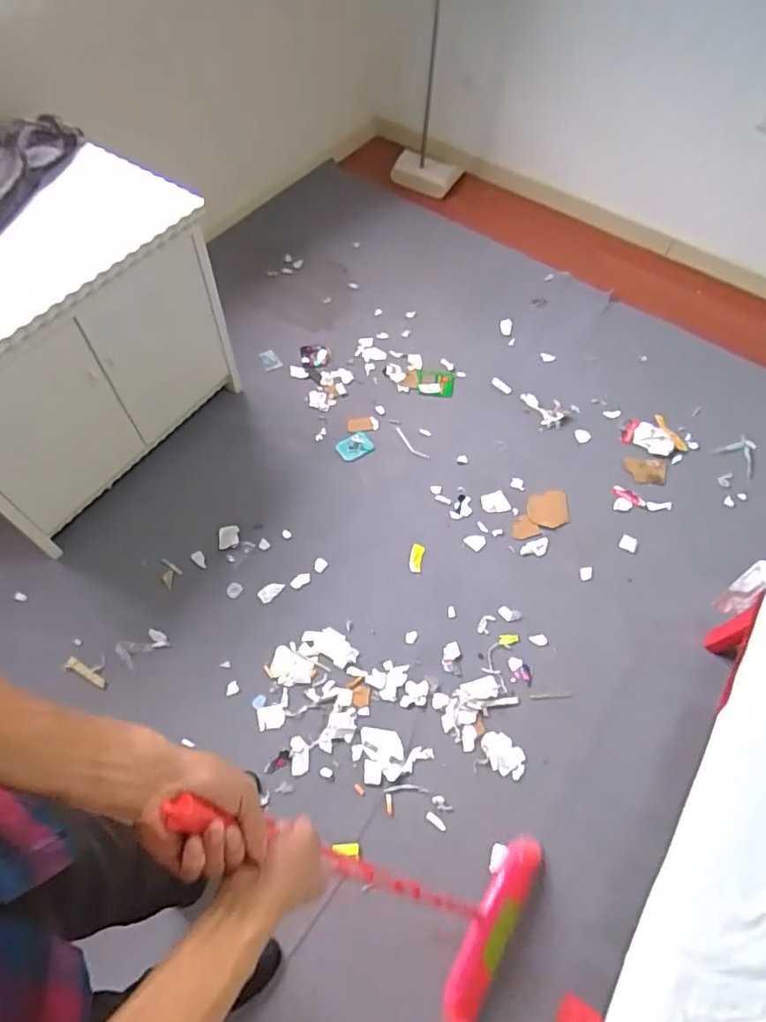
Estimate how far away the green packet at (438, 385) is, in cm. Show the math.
Opposite edges: (417, 384), (454, 384)
Real span ≈ 12.3 cm
Span in pixels = 454 - 417 = 37 px
Focal length ≈ 560 px
Distance from the camera = focal length · real span / span in pixels = 560 · 12.3 / 37 = 186.2 cm
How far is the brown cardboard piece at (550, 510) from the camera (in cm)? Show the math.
Opposite edges: (526, 510), (568, 510)
Real span ≈ 12.5 cm
Span in pixels = 568 - 526 = 42 px
Distance from the camera = focal length · real span / span in pixels = 560 · 12.5 / 42 = 166.7 cm
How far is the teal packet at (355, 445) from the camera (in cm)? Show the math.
Opposite edges: (338, 456), (370, 438)
Real span ≈ 11.3 cm
Span in pixels = √((370 - 338)² + (456 - 438)²) = 37 px
Distance from the camera = focal length · real span / span in pixels = 560 · 11.3 / 37 = 171.0 cm
